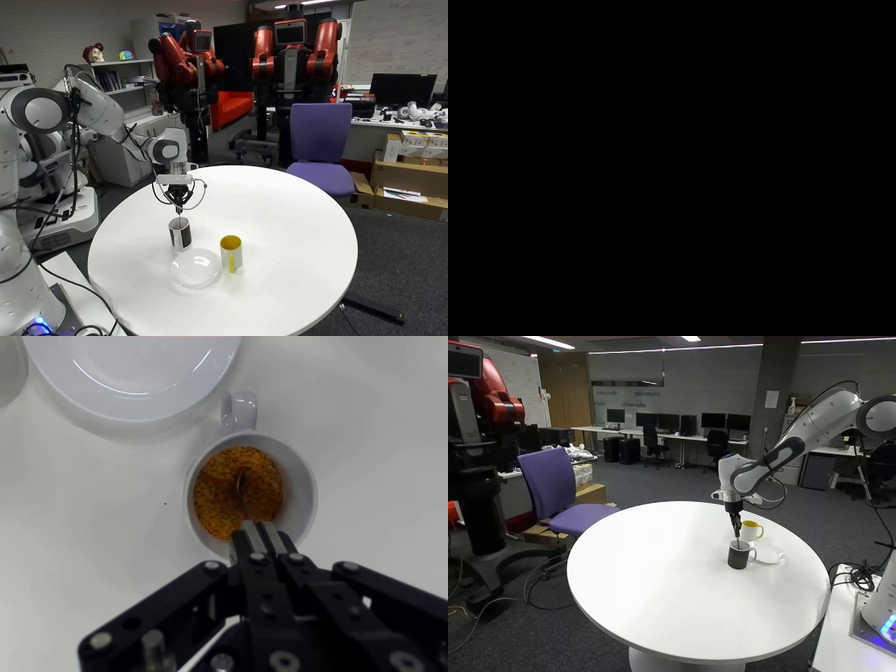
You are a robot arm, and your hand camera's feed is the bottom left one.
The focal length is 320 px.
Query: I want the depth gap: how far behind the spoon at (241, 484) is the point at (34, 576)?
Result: 6.6 centimeters
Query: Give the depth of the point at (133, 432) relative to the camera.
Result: 28.8 centimeters
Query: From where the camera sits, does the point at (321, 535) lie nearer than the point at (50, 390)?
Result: No
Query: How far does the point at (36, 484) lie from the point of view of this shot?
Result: 28.2 centimeters
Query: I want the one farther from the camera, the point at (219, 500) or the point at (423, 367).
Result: The point at (423, 367)
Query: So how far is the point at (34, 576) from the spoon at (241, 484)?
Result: 22.1 centimeters
